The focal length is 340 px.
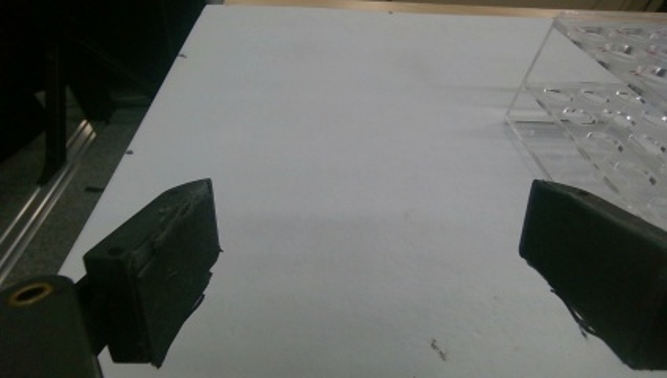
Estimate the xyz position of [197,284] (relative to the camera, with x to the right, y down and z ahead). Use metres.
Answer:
(-0.032, 0.022, 0.079)

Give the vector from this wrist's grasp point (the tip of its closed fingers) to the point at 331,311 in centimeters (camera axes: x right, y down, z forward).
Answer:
(-1.1, 4.7, 2.6)

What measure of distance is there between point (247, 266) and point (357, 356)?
0.059 metres

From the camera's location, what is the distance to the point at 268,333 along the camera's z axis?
130 millimetres

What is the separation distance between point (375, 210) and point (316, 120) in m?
0.084

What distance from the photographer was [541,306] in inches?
5.72

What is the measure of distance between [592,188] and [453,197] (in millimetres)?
87

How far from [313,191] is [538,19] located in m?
0.387

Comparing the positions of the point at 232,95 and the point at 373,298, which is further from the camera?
the point at 232,95

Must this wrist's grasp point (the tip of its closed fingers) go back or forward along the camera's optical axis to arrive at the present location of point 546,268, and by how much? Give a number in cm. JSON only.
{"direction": "back", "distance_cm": 2.4}

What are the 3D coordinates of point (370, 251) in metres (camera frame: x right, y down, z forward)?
(0.017, 0.029, 0.159)

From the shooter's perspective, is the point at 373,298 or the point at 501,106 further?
the point at 501,106

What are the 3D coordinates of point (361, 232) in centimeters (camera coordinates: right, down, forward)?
(1.3, 2.1, 16.7)

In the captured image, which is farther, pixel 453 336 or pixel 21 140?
pixel 21 140

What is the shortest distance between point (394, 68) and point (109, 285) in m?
0.274

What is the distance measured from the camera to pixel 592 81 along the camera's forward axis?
0.299 m

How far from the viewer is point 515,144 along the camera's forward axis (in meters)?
0.225

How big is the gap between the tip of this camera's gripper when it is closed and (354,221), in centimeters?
6.1

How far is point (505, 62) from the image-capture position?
0.313 meters

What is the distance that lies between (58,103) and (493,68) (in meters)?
1.244

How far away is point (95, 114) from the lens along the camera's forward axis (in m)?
1.261

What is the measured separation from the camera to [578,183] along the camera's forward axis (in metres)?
0.202

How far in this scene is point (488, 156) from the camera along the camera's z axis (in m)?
0.214

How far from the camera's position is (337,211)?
17.5 cm

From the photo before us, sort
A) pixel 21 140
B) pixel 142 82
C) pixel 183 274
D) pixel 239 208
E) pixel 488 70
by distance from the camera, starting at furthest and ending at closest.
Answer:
pixel 142 82, pixel 21 140, pixel 488 70, pixel 239 208, pixel 183 274

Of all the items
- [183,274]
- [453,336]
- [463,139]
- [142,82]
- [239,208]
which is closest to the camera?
[183,274]

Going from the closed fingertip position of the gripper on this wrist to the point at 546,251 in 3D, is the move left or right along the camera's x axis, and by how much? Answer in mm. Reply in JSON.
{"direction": "right", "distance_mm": 45}
